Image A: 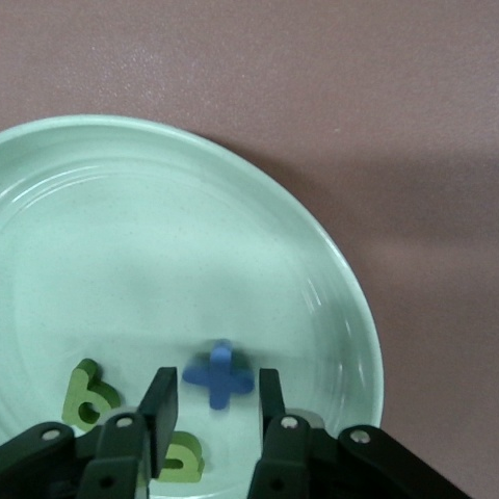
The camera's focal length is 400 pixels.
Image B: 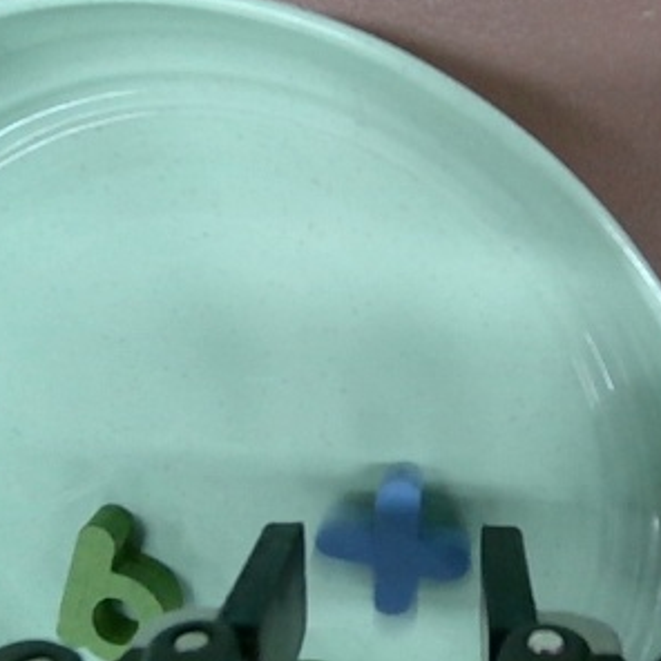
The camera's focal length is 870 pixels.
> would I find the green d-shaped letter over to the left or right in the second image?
left
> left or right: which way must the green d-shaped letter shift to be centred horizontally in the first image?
right
